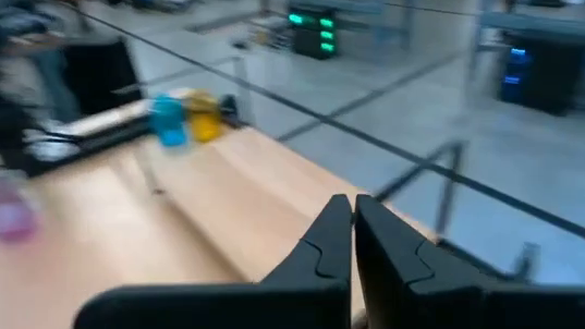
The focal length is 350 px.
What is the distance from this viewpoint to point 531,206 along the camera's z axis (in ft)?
5.241

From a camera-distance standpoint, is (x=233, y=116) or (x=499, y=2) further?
(x=499, y=2)

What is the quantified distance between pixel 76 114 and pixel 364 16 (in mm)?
3055

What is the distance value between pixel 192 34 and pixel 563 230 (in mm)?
4371

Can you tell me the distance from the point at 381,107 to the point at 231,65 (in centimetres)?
167.6

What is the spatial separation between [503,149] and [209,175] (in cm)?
197.7

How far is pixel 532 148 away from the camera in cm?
196.9

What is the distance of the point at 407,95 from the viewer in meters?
2.691

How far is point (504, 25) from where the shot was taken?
236.5cm

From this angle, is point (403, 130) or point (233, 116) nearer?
point (233, 116)

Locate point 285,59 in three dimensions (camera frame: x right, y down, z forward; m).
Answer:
(-0.062, -1.076, 3.613)

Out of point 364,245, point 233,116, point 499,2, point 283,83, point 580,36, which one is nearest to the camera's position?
point 364,245

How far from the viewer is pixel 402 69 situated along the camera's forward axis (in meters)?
3.147

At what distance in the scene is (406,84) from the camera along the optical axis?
112.99 inches

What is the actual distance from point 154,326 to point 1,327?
51.4 centimetres

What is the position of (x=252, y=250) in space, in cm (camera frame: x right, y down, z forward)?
(-4.6, 9.9, 41.8)

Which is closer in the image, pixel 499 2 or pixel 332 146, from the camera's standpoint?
pixel 332 146

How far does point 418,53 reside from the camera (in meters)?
3.451

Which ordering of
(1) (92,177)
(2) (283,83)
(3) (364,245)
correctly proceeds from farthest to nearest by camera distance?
1. (2) (283,83)
2. (1) (92,177)
3. (3) (364,245)

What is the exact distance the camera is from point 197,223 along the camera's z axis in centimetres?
46.3

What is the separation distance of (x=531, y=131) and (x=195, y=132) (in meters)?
2.201

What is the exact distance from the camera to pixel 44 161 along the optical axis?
2.208ft

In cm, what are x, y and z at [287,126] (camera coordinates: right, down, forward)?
(-3.4, -25.9, 243.7)
